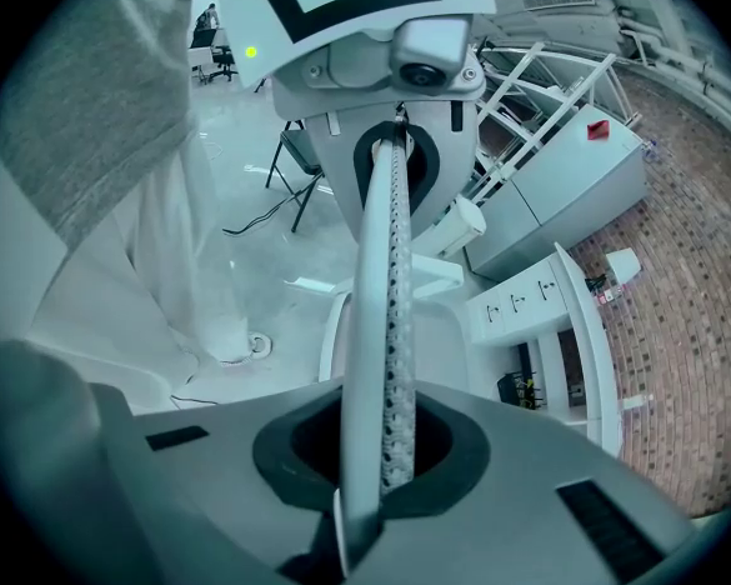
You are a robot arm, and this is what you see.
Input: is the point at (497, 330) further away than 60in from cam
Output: Nope
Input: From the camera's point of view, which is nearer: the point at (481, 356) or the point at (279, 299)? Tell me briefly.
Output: Looks like the point at (279, 299).
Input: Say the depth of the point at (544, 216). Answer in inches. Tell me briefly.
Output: Close to 33.3in.
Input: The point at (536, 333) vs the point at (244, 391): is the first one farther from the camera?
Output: Yep
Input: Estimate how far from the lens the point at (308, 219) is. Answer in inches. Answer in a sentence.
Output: The depth is 43.2in.
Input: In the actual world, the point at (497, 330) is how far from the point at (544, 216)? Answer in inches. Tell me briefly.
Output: Best guess: 31.4in.
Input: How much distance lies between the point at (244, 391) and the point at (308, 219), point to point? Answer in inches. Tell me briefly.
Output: 38.5in or so.
